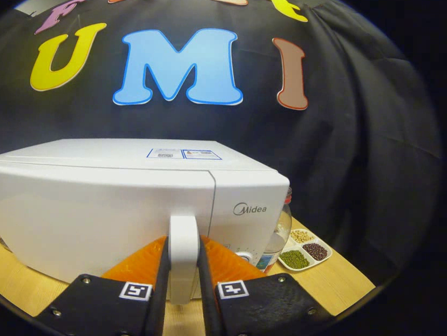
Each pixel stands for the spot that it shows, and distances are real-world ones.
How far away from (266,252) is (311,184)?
0.484 meters

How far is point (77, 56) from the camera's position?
290mm

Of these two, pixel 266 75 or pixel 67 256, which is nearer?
pixel 67 256

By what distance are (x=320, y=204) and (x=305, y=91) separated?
1.549 feet

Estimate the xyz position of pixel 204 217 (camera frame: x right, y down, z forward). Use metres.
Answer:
(-0.014, 0.045, 0.135)

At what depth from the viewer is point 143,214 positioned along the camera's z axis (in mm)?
119

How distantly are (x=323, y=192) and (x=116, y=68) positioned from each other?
0.838 meters

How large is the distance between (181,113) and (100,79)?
272mm

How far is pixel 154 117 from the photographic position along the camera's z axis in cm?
41.6

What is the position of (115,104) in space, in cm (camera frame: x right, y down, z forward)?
(-27.9, -20.1, 37.9)

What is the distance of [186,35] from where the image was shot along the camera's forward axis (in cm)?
37.3

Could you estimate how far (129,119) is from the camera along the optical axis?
0.401 meters

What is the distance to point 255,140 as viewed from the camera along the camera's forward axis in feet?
1.653

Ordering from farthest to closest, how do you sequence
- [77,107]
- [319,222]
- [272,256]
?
[319,222] → [77,107] → [272,256]

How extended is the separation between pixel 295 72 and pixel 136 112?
531 millimetres

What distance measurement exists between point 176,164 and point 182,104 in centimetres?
33.1

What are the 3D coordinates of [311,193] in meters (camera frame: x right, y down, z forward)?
(0.342, 0.104, 0.612)

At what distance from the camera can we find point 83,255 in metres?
0.112

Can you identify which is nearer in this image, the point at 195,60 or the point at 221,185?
the point at 221,185

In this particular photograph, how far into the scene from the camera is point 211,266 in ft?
0.302

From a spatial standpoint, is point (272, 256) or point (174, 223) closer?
point (174, 223)

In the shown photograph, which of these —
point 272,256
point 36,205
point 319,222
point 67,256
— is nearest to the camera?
point 36,205

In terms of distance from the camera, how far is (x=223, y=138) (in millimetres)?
476
